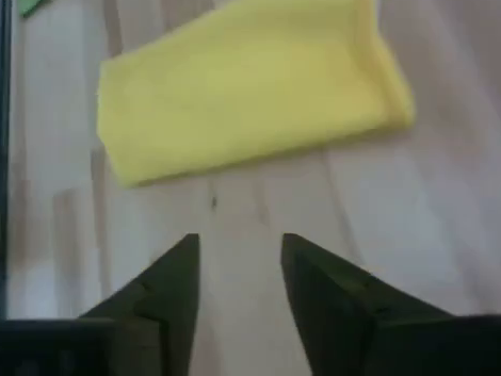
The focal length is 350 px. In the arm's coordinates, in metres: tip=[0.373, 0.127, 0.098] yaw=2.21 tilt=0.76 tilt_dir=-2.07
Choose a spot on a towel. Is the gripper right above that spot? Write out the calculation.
Towel: pixel (251, 88)
Where the gripper would land: (296, 271)
Offset right in the picture ≈ -0.019 m
Offset up in the picture ≈ 0.122 m
Picture right, in the arm's axes = (cos(yaw), sin(yaw)) = (cos(2.21), sin(2.21)) = (-0.597, 0.803)
Picture up, in the arm's axes = (-sin(yaw), cos(yaw)) = (-0.803, -0.597)
Move = offset right · picture right + offset up · picture up = -0.019 · (-0.597, 0.803) + 0.122 · (-0.803, -0.597) = (-0.087, -0.088) m
Goal = tip + move = (0.373, 0.127) + (-0.087, -0.088) = (0.286, 0.039) m
Distance to move = √((-0.087)² + (-0.088)²) = 0.124 m
Lined up (within 0.02 m)? 0.124 ≥ 0.02, so no
